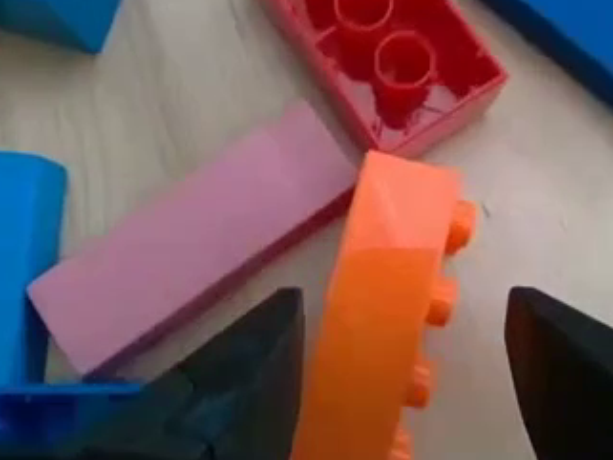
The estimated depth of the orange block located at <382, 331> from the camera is 113 millimeters.
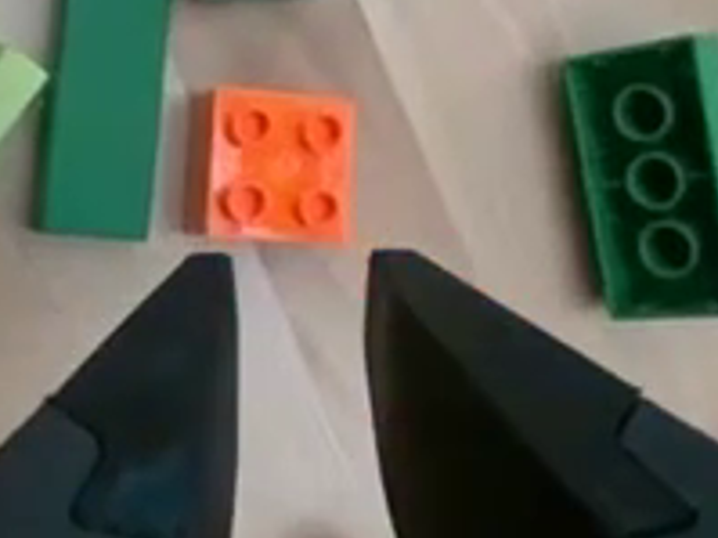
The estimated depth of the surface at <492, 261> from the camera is 294 millimeters.
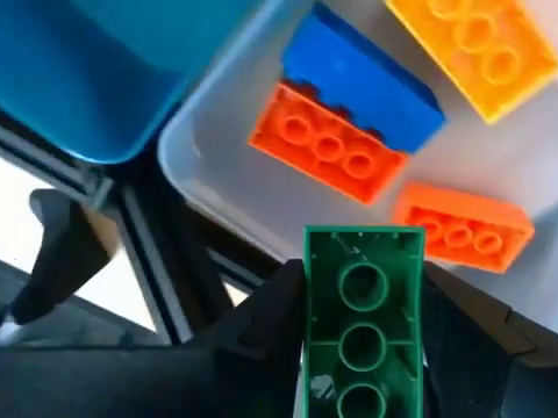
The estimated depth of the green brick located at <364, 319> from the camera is 95 millimeters.
